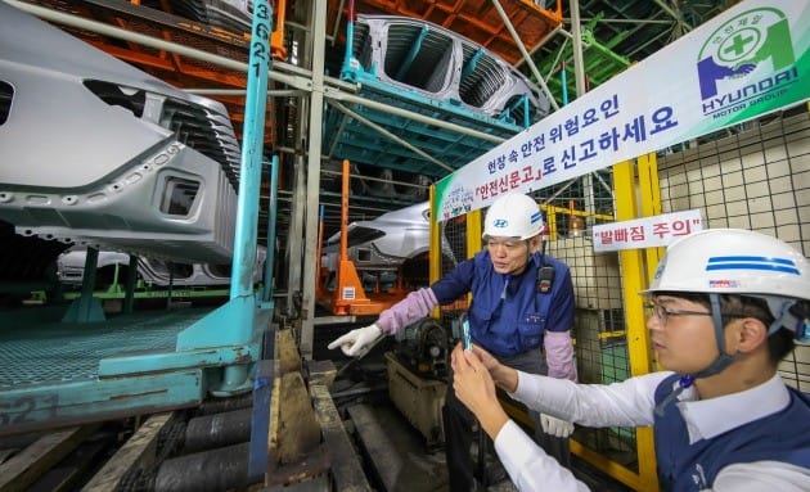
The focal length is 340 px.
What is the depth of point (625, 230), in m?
1.205
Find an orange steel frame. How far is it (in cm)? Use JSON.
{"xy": [350, 278], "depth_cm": 204.2}
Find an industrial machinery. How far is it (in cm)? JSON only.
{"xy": [421, 377], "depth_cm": 158.3}
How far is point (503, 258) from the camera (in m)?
1.252
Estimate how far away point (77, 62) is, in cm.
96.1
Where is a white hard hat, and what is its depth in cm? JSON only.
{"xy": [513, 217], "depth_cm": 124.6}
